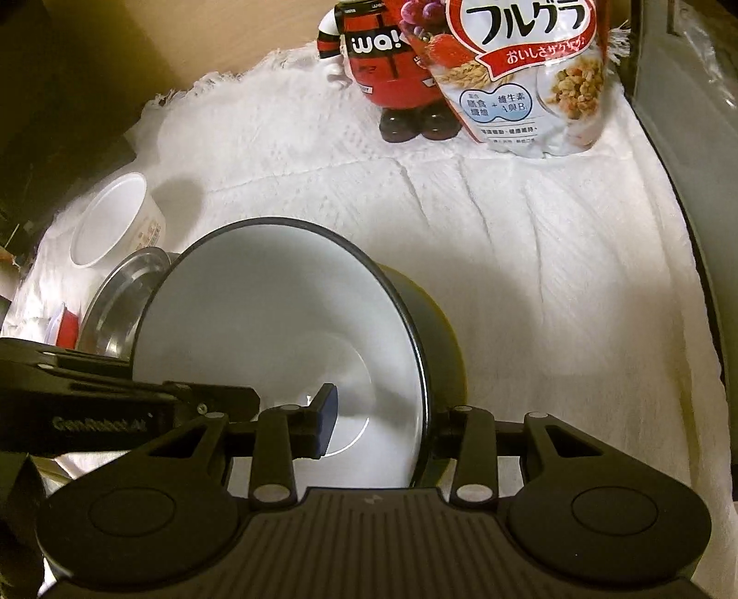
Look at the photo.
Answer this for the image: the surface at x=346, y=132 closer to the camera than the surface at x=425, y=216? no
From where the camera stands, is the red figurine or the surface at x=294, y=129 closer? the red figurine
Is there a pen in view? no
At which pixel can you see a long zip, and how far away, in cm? no long zip in this image
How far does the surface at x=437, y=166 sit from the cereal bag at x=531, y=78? 12.1 centimetres
